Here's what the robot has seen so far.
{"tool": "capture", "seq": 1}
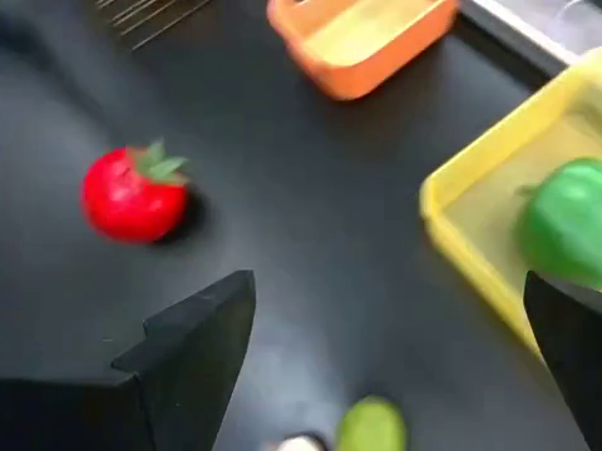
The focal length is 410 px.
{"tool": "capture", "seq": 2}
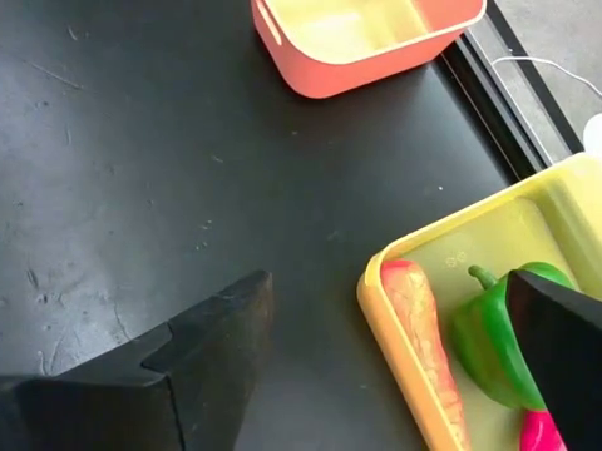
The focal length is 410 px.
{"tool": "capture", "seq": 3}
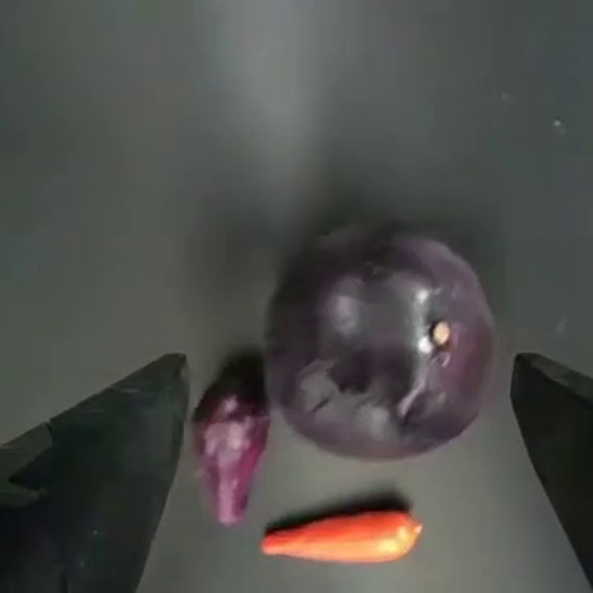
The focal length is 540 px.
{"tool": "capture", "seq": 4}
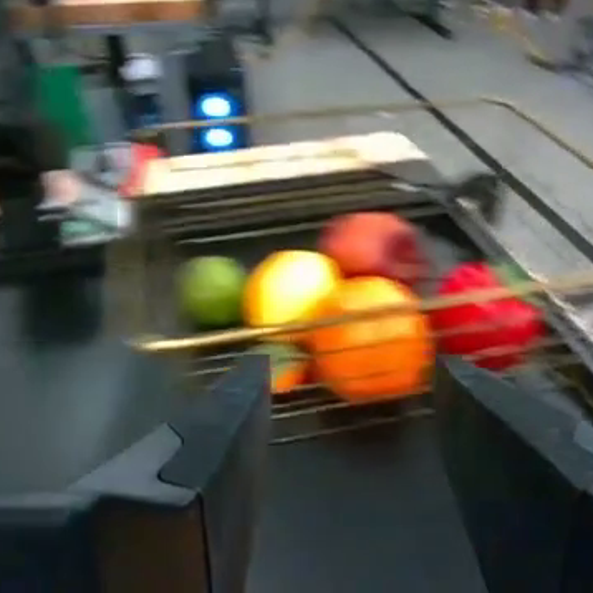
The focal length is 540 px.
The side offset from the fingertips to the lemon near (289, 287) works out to 3cm to the left.
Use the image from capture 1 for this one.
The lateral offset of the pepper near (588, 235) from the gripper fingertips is 12cm to the right.
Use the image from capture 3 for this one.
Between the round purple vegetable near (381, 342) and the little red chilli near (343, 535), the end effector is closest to the round purple vegetable.
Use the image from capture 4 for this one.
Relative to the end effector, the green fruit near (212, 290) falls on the left.
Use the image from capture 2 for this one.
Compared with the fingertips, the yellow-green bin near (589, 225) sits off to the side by 16cm to the right.
